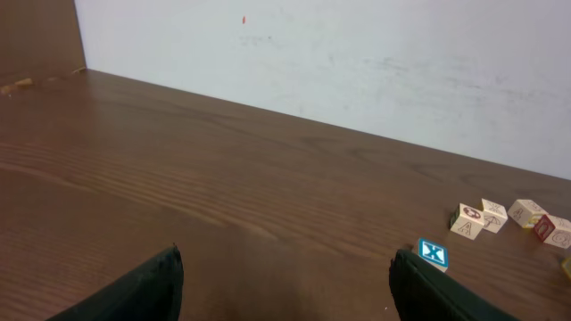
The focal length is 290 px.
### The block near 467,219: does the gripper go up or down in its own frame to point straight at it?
Down.

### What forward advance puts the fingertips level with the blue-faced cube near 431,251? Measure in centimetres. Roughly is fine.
About 16 centimetres.

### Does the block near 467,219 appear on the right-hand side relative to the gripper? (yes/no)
Yes.

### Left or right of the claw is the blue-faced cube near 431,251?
Right.

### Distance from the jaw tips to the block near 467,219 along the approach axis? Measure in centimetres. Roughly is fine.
About 23 centimetres.

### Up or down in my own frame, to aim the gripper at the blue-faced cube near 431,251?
Down.

